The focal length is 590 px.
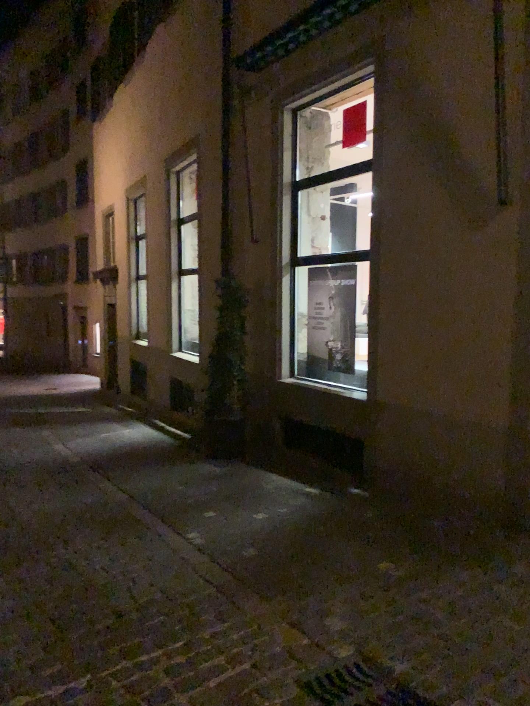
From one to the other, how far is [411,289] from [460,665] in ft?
9.59

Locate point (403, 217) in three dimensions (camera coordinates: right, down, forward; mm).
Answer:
(1162, -1065, 4906)

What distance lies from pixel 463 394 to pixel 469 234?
1205 millimetres

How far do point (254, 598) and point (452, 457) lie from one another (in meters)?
1.99

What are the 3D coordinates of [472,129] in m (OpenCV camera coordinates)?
(1.54, -1.59, 4.34)

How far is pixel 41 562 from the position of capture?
12.8 ft

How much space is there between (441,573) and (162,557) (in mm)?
1840

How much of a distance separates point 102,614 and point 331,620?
1.25 metres

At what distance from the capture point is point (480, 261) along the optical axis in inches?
169

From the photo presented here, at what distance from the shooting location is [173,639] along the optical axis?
3.00 metres

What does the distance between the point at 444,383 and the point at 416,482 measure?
0.89m

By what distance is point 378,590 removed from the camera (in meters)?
3.44

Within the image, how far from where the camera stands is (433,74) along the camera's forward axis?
4.64m

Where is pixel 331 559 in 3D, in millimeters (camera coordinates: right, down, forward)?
(448, 1428, 3906)

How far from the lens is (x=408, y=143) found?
191 inches

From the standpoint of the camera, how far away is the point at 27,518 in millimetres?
4648

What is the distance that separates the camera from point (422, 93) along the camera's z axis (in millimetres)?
4734

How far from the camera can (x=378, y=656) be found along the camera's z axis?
9.18ft
